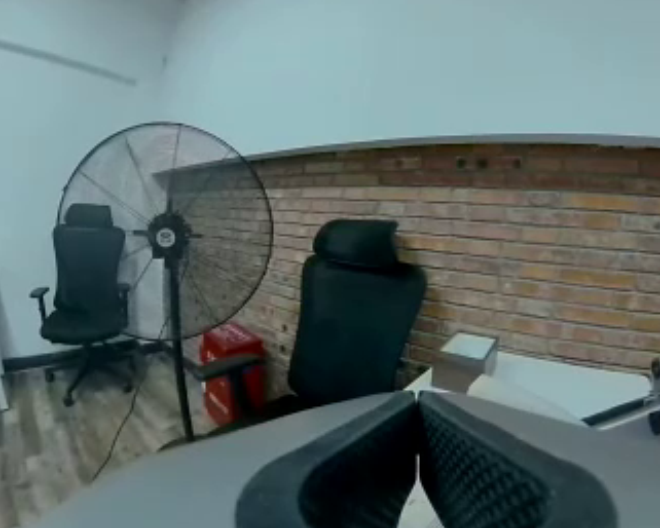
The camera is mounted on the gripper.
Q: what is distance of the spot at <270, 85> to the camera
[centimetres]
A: 134.9 cm from the camera.
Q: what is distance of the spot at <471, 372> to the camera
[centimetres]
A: 63.6 cm from the camera.
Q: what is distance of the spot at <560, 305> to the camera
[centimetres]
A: 76.1 cm from the camera.
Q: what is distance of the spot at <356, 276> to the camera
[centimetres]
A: 110.1 cm from the camera.
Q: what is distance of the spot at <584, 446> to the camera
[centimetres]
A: 5.8 cm from the camera.
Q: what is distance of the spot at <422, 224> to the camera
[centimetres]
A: 104.5 cm from the camera.
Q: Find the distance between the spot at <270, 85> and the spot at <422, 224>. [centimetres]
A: That's roughly 98.0 cm.
